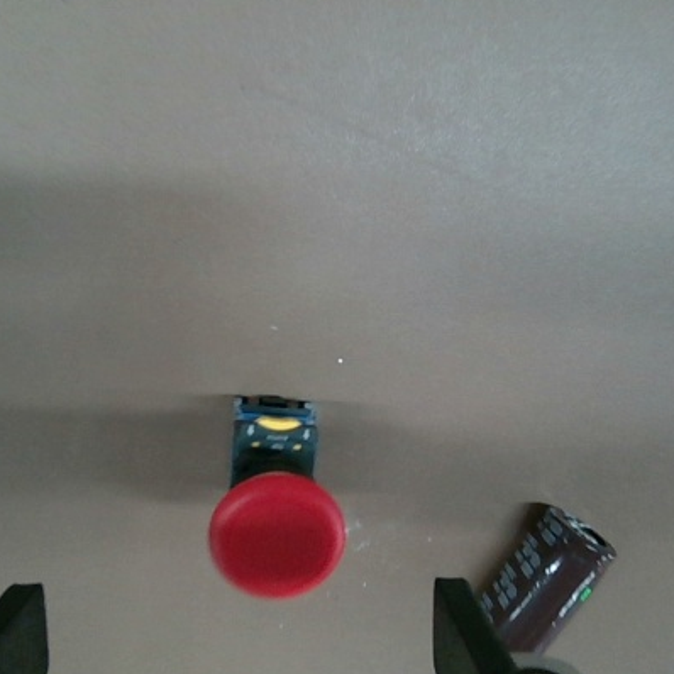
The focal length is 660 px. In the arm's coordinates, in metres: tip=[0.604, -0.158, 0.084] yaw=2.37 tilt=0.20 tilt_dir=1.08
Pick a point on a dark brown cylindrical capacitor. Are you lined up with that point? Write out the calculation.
Dark brown cylindrical capacitor: at (547, 578)
Going straight down, the gripper lands at: (243, 549)
Error right in the image ≈ 0.117 m
Error up in the image ≈ -0.054 m
Image right, in the arm's axes = (cos(yaw), sin(yaw)) = (cos(2.37), sin(2.37)) = (-0.717, 0.697)
Image up, in the arm's axes = (-sin(yaw), cos(yaw)) = (-0.697, -0.717)
Move = error right · image right + error up · image up = 0.117 · (-0.717, 0.697) + (-0.054) · (-0.697, -0.717) = (-0.046, 0.120) m
New position = tip + move = (0.604, -0.158) + (-0.046, 0.120) = (0.558, -0.038) m
Distance to move = √((-0.046)² + 0.120²) = 0.129 m
Lined up (within 0.02 m)? 0.129 ≥ 0.02, so no
